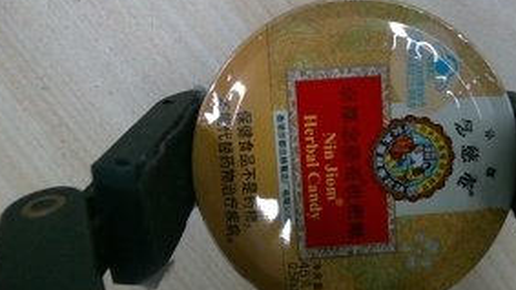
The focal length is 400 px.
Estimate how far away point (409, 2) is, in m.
0.105
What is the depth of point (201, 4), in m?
0.103
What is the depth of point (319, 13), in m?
0.070
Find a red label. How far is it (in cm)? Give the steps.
Pixel: (340, 103)
Edge pixels: (338, 79), (348, 245)
Size in pixels = √((348 - 338)² + (245 - 79)²) = 166 px
Actual size ≈ 3.1 cm
Distance = focal length × actual size / size in pixels = 400 × 3.1 / 166 = 7.5 cm
